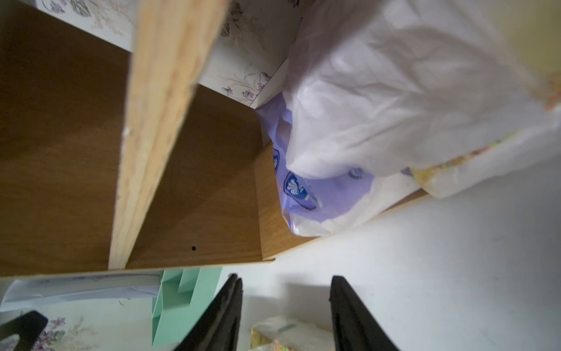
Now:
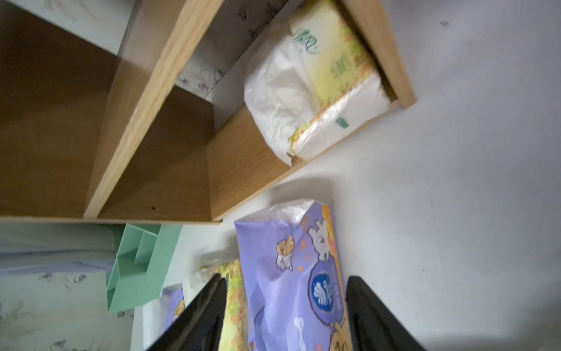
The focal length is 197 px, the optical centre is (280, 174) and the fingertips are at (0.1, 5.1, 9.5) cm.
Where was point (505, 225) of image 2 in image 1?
out of view
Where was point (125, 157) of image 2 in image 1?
[136, 210]
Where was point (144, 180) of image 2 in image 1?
[183, 212]
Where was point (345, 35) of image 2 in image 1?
out of view
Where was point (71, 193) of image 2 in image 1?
[96, 236]
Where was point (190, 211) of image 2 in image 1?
[237, 249]
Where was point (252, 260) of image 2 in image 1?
out of view
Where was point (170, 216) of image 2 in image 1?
[213, 257]
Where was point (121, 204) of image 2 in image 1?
[155, 246]
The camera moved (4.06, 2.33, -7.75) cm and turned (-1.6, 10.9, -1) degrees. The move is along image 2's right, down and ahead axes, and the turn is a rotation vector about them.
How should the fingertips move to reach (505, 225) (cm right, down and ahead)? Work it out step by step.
In image 1: out of view, so can't triangulate
Depth by eye ≈ 12.6 cm
Right of the camera ≈ 14.4 cm
Down from the camera ≈ 3.1 cm
Offset = (right, down, depth) - fingertips = (14.4, 3.1, 12.6) - (0.1, 5.1, 9.5) = (14.3, -2.0, 3.1) cm
Between the fingers? no
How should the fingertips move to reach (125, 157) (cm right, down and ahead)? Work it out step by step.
In image 1: (136, 210)
Lens distortion: small
Corrected for the turn = (136, 210) rotated by (1.6, -10.9, 1) degrees = (69, 207)
Shift in x = 69 - 125 = -56 px
Pixels from centre = 69 - 280 = -211 px
Depth = (focal length * move right - pixels from centre * move ahead) / shift = (197 * 4.06 - (-211) * (-7.75)) / (-56) = (799.82 - 1635.25) / (-56) = -835.43 / (-56) = 14.9 cm
Right of the camera = (x - centre x) * depth / focal length = (125 - 280) * 14.9 / 197 = -11.7 cm
Down from the camera = (y - centre y) * depth / focal length = (157 - 174) * 14.9 / 197 = -1.3 cm
Offset = (right, down, depth) - fingertips = (-11.7, -1.3, 14.9) - (0.1, 5.1, 9.5) = (-11.8, -6.4, 5.4) cm
Between the fingers? no
